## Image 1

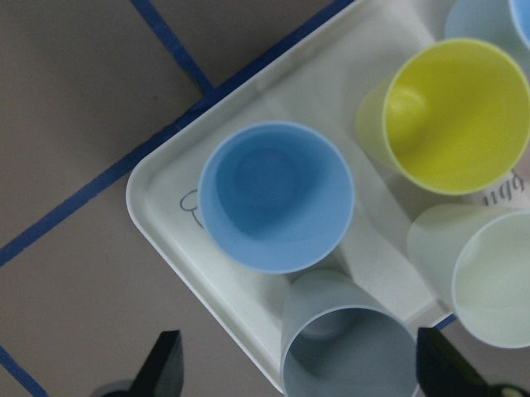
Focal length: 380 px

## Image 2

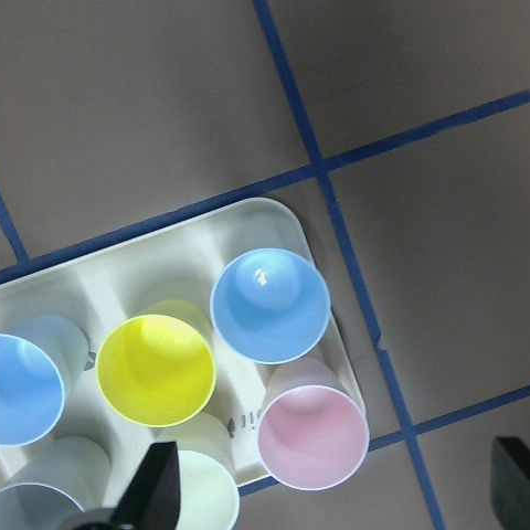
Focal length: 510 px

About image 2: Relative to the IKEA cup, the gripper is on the right.
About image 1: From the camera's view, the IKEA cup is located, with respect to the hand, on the right.
